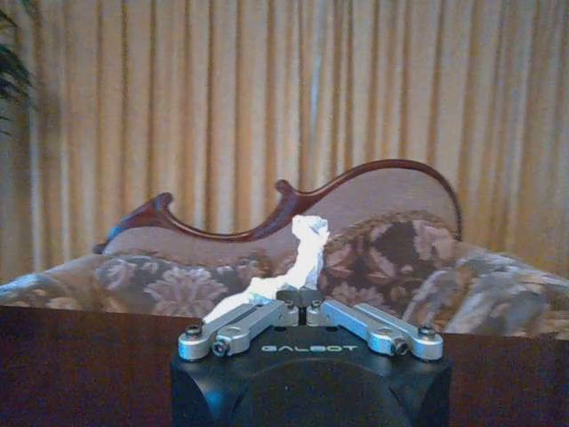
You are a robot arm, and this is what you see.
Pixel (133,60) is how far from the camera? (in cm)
209.7 cm

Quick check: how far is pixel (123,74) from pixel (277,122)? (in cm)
99.4 cm

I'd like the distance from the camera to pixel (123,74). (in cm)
211.0 cm

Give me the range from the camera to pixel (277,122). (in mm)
2081 mm

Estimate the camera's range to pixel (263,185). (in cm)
213.9 cm

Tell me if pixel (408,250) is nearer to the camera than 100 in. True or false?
true

